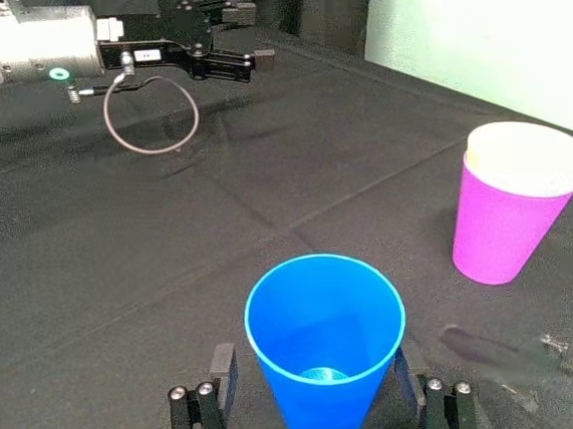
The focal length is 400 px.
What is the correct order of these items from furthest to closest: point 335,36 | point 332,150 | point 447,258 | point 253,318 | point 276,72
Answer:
point 335,36, point 276,72, point 332,150, point 447,258, point 253,318

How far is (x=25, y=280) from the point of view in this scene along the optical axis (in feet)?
0.96

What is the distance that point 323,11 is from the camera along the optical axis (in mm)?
848

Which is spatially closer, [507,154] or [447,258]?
[507,154]

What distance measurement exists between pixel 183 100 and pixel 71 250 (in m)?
0.30

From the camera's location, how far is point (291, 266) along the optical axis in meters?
0.18

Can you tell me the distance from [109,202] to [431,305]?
0.29 metres

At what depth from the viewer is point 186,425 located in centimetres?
14.0

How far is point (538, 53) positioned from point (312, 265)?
0.70 meters

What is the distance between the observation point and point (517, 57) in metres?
0.69

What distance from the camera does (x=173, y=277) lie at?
0.946 ft

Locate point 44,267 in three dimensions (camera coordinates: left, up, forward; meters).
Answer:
(0.186, -0.041, 0.303)

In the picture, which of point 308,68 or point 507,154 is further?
point 308,68

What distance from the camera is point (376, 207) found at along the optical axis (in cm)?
33.9

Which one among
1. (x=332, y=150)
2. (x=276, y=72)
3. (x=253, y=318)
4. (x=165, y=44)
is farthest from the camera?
(x=276, y=72)

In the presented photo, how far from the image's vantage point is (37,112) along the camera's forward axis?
0.54 m

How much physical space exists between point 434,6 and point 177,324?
2.671 feet

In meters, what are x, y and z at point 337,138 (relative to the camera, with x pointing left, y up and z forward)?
(-0.057, 0.084, 0.441)

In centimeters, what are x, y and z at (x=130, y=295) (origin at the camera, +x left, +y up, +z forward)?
(10.9, -5.7, 27.6)

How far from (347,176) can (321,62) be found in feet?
1.09

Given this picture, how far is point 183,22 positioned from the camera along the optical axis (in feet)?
1.19

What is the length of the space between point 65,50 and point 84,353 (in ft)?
0.79

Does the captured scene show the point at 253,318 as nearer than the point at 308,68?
Yes
